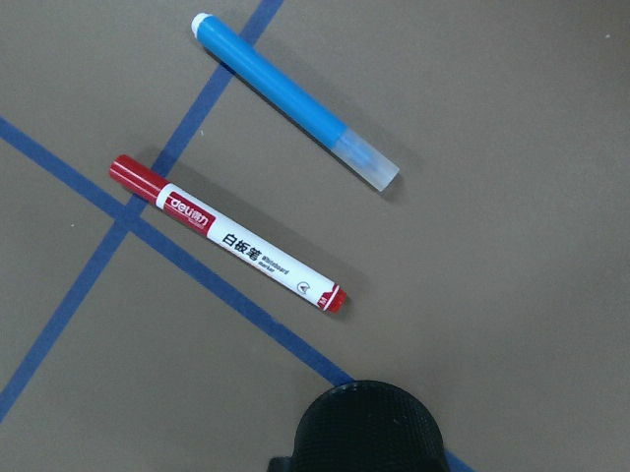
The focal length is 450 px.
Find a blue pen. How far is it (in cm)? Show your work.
Pixel: (218, 38)
Edges: (194, 18), (390, 181)
Span in pixels = √((390 - 194)² + (181 - 18)²) = 255 px
Actual span ≈ 13.3 cm
Depth = focal length · actual span / span in pixels = 450 · 13.3 / 255 = 23.5 cm
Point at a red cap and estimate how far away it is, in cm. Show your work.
Pixel: (136, 177)
Edges: (113, 161), (159, 192)
Span in pixels = √((159 - 113)² + (192 - 161)²) = 55 px
Actual span ≈ 3.0 cm
Depth = focal length · actual span / span in pixels = 450 · 3.0 / 55 = 24.5 cm
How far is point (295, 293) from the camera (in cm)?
25.3
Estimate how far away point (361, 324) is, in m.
0.251
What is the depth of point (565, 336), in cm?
24.0
